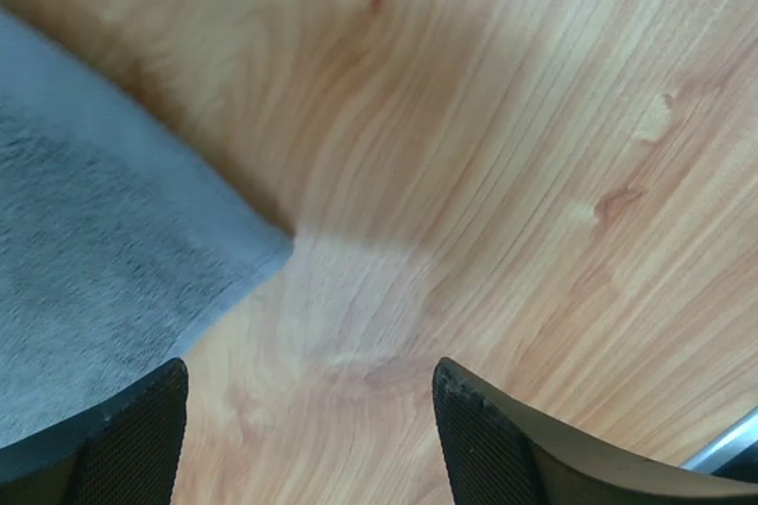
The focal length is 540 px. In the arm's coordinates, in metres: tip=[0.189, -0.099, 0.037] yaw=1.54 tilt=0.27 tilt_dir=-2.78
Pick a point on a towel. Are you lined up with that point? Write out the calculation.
Towel: at (62, 249)
Spot straight below the gripper: (318, 329)
Gap right in the picture ≈ -0.073 m
Gap up in the picture ≈ 0.027 m
Picture right, in the arm's axes = (cos(yaw), sin(yaw)) = (cos(1.54), sin(1.54)) = (0.031, 1.000)
Picture up, in the arm's axes = (-sin(yaw), cos(yaw)) = (-1.000, 0.031)
Move = gap right · picture right + gap up · picture up = -0.073 · (0.031, 1.000) + 0.027 · (-1.000, 0.031) = (-0.029, -0.072) m
New position = tip + move = (0.189, -0.099) + (-0.029, -0.072) = (0.160, -0.171) m
Length of the move = √((-0.029)² + (-0.072)²) = 0.078 m
Lined up (within 0.02 m)? 0.078 ≥ 0.02, so no
